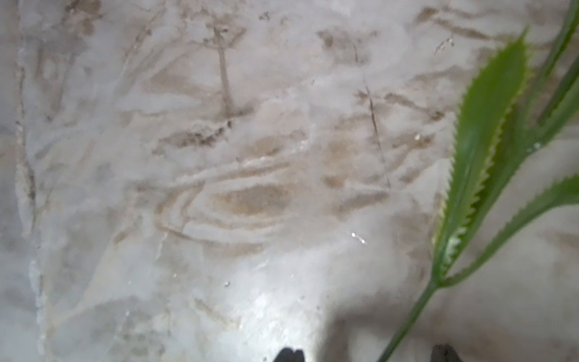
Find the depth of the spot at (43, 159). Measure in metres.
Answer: Estimated at 0.168 m.
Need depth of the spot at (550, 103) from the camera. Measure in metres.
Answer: I'd say 0.085 m.
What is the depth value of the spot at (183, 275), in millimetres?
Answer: Maybe 133 mm.
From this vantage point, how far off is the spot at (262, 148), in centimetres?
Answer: I'd estimate 12.4 cm.
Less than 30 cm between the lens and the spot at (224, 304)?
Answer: Yes.
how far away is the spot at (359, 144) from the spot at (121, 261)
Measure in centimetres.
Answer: Estimated: 9.6 cm.
